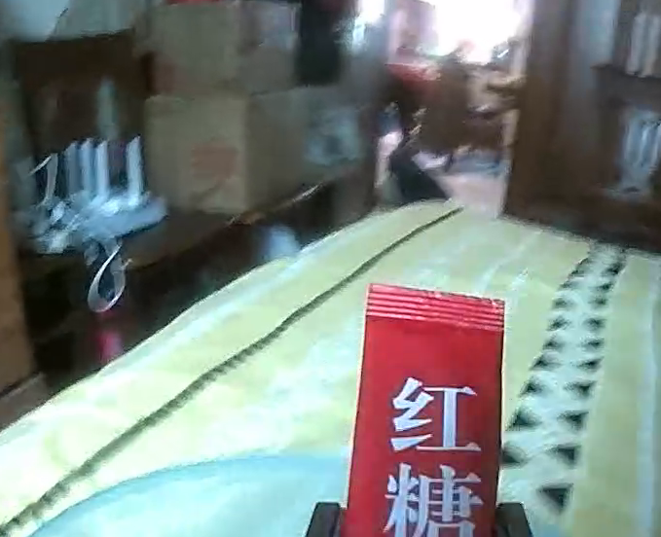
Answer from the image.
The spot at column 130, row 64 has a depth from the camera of 158 centimeters.
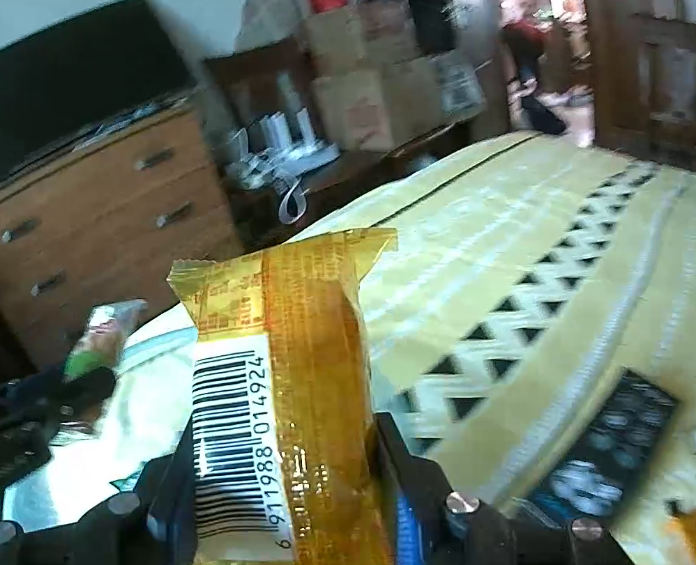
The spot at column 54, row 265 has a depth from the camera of 96 centimeters.
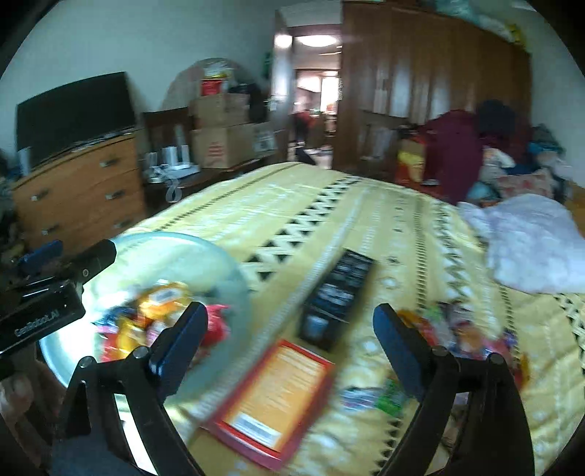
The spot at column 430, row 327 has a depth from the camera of 35 centimeters.
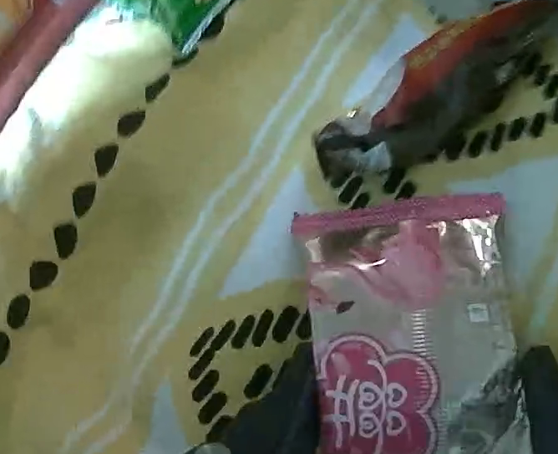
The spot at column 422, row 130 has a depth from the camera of 13 centimeters.
